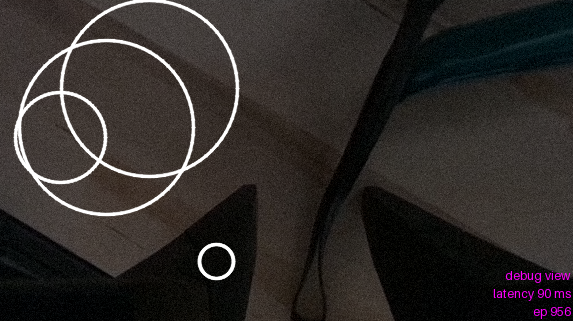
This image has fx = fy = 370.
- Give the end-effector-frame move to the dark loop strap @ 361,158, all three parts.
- right by 0.9 cm; up by 1.8 cm; back by 1.1 cm
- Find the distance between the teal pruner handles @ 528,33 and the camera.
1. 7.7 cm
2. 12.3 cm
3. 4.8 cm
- 1. 7.7 cm
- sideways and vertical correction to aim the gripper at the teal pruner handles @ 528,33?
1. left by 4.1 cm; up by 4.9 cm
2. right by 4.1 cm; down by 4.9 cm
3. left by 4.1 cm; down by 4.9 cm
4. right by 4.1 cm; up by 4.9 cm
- 4. right by 4.1 cm; up by 4.9 cm
